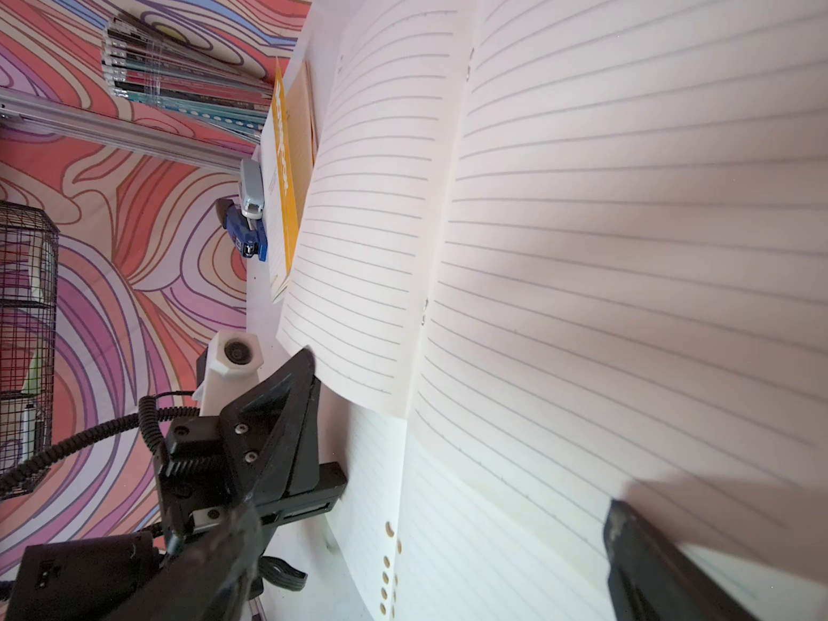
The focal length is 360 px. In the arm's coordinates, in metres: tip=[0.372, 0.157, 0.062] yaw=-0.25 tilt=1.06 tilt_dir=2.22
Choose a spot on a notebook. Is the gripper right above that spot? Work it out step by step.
Notebook: at (628, 265)
Going straight down, the gripper lands at: (544, 490)
Gap right in the picture ≈ 0.034 m
Gap up in the picture ≈ 0.064 m
Picture right, in the arm's axes = (cos(yaw), sin(yaw)) = (cos(-0.25), sin(-0.25)) = (0.969, -0.247)
Picture up, in the arm's axes = (-sin(yaw), cos(yaw)) = (0.247, 0.969)
Move = gap right × picture right + gap up × picture up = 0.034 × (0.969, -0.247) + 0.064 × (0.247, 0.969) = (0.049, 0.054) m
New position = tip + move = (0.372, 0.157) + (0.049, 0.054) = (0.421, 0.211) m
Length of the move = √(0.049² + 0.054²) = 0.073 m
Lined up (within 0.02 m)? 0.073 ≥ 0.02, so no
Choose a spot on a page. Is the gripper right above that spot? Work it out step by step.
Page: at (365, 249)
Going straight down, the gripper lands at: (544, 490)
Gap right in the picture ≈ -0.097 m
Gap up in the picture ≈ 0.095 m
Picture right, in the arm's axes = (cos(yaw), sin(yaw)) = (cos(-0.25), sin(-0.25)) = (0.969, -0.247)
Picture up, in the arm's axes = (-sin(yaw), cos(yaw)) = (0.247, 0.969)
Move = gap right × picture right + gap up × picture up = -0.097 × (0.969, -0.247) + 0.095 × (0.247, 0.969) = (-0.071, 0.116) m
New position = tip + move = (0.372, 0.157) + (-0.071, 0.116) = (0.301, 0.273) m
Length of the move = √((-0.071)² + 0.116²) = 0.136 m
Lined up (within 0.02 m)? 0.136 ≥ 0.02, so no
